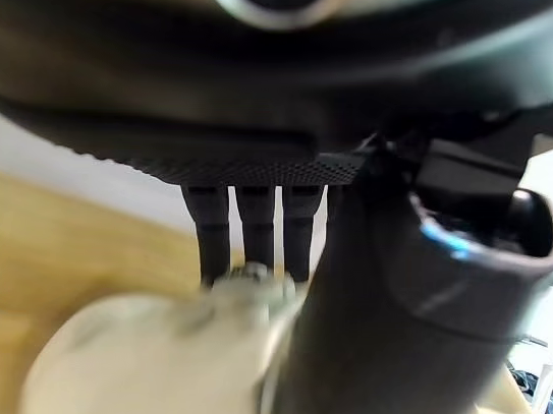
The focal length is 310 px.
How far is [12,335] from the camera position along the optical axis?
15.0 centimetres

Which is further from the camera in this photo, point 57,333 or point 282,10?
point 57,333

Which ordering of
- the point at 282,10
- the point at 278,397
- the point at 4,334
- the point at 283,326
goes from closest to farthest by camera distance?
the point at 282,10, the point at 278,397, the point at 283,326, the point at 4,334

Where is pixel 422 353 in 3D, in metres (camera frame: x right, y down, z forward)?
(0.026, 0.026, 0.053)

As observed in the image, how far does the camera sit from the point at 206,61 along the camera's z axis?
0.047m

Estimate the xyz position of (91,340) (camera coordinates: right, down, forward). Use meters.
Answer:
(-0.093, 0.067, 0.157)

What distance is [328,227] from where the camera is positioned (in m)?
0.068

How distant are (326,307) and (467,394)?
31mm

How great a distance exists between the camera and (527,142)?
50mm

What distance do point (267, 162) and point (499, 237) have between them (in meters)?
0.048

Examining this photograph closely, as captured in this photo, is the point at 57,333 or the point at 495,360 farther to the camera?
the point at 57,333

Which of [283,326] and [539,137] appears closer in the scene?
[539,137]

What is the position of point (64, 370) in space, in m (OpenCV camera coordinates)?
(-0.101, 0.079, 0.149)

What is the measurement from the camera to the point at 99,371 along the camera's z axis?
0.143 meters

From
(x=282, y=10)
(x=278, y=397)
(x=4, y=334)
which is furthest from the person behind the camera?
(x=4, y=334)

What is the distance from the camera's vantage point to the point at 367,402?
2.43 inches

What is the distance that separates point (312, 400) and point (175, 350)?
0.079 m

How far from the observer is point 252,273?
0.146 meters

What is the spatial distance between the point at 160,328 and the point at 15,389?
0.071 m

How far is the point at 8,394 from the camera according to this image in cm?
13.8

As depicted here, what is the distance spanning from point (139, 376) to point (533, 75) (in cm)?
16.0

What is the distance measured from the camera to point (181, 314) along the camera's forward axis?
142 mm

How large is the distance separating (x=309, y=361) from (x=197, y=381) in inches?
2.59
